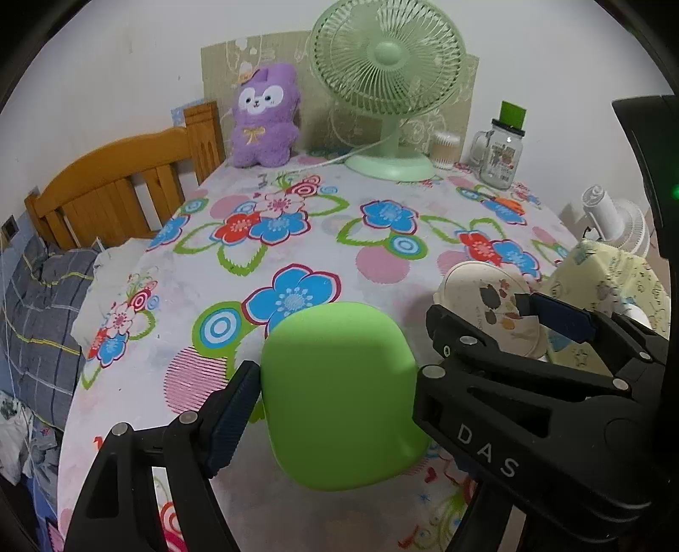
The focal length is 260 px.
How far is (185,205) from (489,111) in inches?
26.24

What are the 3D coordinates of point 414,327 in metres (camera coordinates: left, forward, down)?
(-0.058, 0.205, 0.025)

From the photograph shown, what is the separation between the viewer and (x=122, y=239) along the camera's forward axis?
58.8 cm

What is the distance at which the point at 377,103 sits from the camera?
0.953ft

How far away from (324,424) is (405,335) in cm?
11.9

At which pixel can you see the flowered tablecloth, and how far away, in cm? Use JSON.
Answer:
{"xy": [296, 221], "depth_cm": 30.4}

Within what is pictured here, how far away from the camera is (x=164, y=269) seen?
0.800ft

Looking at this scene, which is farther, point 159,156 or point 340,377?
point 159,156

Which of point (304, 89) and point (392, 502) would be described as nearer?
point (392, 502)

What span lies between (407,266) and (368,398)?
0.578 ft

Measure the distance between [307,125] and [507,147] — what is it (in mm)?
416

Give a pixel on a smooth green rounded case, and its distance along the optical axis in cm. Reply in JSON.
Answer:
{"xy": [339, 395], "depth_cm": 10.6}

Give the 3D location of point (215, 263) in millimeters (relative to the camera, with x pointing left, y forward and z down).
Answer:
(133, 251, -35)

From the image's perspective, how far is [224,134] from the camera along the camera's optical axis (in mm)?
461

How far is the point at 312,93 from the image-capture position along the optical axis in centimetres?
41.7

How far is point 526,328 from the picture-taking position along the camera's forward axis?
129 millimetres

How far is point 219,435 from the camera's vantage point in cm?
6.9

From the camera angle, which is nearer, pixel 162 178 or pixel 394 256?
pixel 394 256

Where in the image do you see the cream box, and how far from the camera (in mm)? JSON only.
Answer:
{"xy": [492, 309], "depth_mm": 135}

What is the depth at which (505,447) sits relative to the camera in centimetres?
4.7
